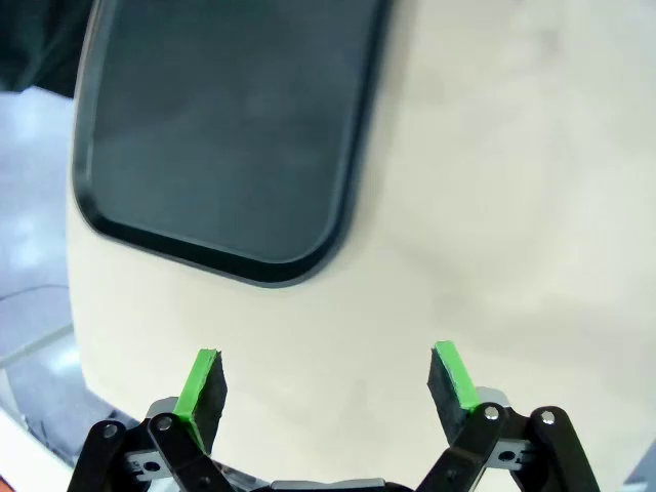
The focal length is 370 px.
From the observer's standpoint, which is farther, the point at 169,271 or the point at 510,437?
the point at 169,271

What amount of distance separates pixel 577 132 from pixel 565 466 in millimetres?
194

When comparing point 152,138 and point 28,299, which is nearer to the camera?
point 152,138

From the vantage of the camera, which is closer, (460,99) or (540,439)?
(540,439)

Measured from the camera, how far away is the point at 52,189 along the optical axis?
4.938 feet

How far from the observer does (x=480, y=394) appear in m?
0.10

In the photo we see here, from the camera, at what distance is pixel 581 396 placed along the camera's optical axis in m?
0.21

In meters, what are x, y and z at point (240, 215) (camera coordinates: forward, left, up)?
(0.249, 0.060, 0.025)

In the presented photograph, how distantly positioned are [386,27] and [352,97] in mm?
52

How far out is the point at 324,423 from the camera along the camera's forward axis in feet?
0.90

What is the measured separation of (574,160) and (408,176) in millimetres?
106

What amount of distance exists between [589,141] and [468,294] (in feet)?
0.41

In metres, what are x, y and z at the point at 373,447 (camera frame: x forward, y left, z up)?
(0.268, -0.037, -0.156)

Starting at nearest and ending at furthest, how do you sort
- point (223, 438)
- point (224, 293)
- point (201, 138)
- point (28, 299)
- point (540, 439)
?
point (540, 439), point (201, 138), point (224, 293), point (223, 438), point (28, 299)

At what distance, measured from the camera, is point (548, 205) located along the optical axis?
7.73 inches

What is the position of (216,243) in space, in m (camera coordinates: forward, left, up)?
(0.259, 0.080, 0.006)

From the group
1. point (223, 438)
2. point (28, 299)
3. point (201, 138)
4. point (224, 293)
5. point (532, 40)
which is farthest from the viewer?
point (28, 299)

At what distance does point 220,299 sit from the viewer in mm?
273

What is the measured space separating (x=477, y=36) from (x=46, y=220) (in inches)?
82.75

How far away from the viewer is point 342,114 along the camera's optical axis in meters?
0.21

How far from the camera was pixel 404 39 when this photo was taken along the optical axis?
19.8 centimetres

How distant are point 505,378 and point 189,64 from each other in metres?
0.32

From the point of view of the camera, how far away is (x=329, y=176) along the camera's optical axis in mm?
226
